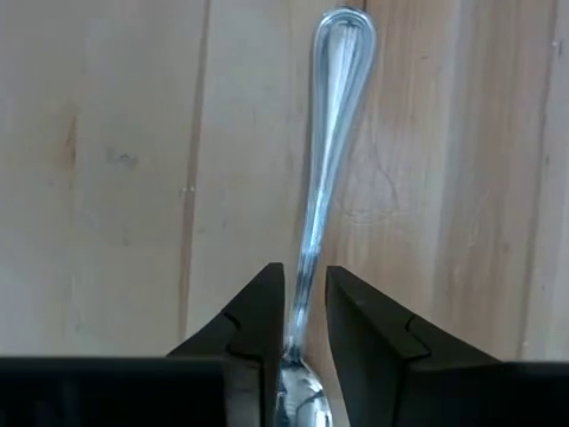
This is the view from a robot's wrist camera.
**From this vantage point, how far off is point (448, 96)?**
13.7 centimetres

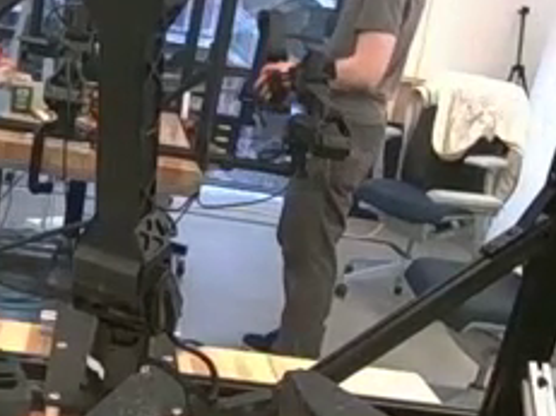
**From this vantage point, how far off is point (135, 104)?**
57.9 centimetres

